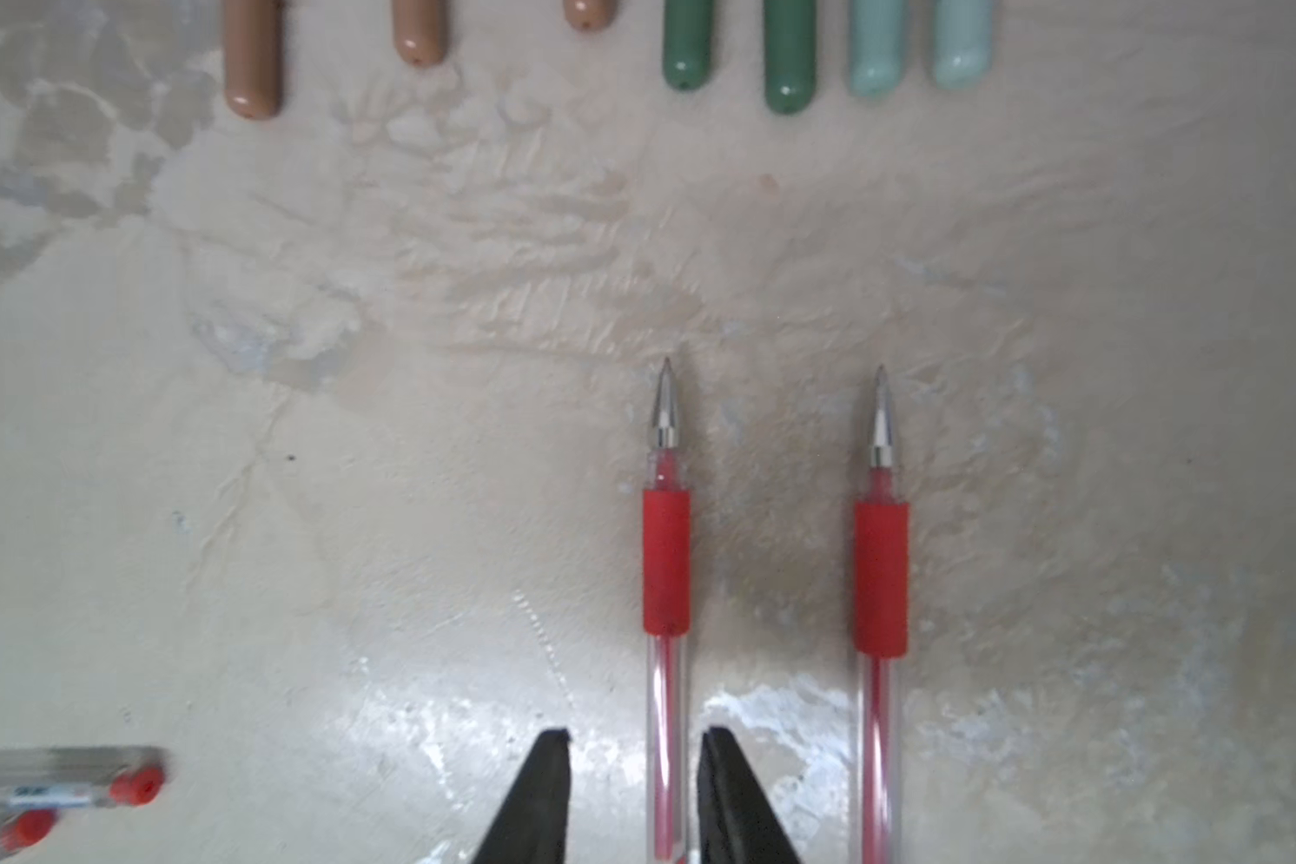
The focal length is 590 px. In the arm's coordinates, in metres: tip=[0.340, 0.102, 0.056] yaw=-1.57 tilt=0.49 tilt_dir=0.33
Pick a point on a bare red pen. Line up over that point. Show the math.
Bare red pen: at (664, 555)
Going straight down, the gripper lands at: (659, 669)
Error right in the picture ≈ 0.002 m
Error up in the picture ≈ 0.026 m
Picture right, in the arm's axes = (cos(yaw), sin(yaw)) = (cos(-1.57), sin(-1.57)) = (0.001, -1.000)
Picture up, in the arm's axes = (-sin(yaw), cos(yaw)) = (1.000, 0.001)
Move = error right × picture right + error up × picture up = 0.002 × (0.001, -1.000) + 0.026 × (1.000, 0.001) = (0.026, -0.002) m
Target = tip + move = (0.340, 0.102) + (0.026, -0.002) = (0.366, 0.100) m
Distance to move = √(0.026² + (-0.002)²) = 0.026 m
Lined up to begin with (within 0.02 m)? 0.026 ≥ 0.02, so no
